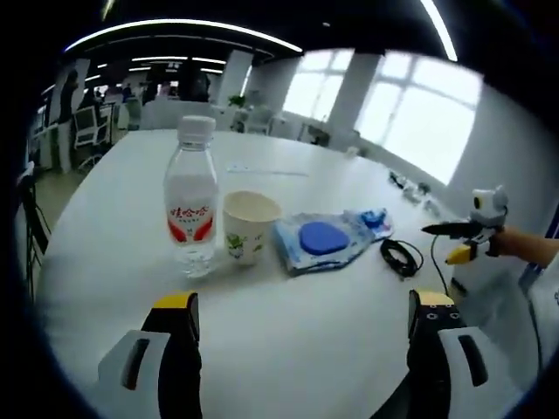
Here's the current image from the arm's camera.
### what's the real distance the spot at pixel (171, 199) to the spot at pixel (417, 269)
Give it in inches.
17

### what's the real distance the spot at pixel (203, 203) to the spot at pixel (341, 154)
Give it in inches.
52

### what's the real distance the spot at pixel (308, 107) to the spot at pixel (399, 112)
Give it in inches.
75

